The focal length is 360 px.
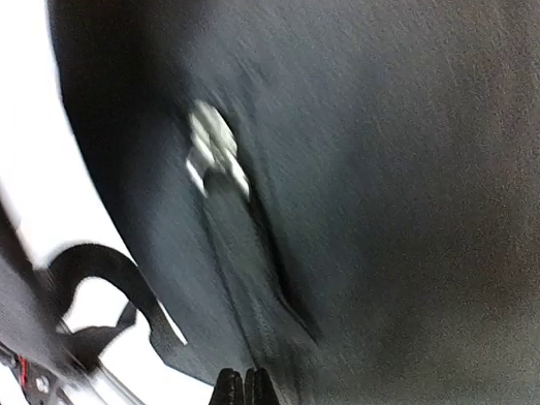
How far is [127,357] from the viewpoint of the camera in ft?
0.861

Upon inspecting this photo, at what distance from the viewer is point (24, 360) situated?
0.278m

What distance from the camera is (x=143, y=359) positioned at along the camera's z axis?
0.841 feet

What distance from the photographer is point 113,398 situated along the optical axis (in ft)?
0.793
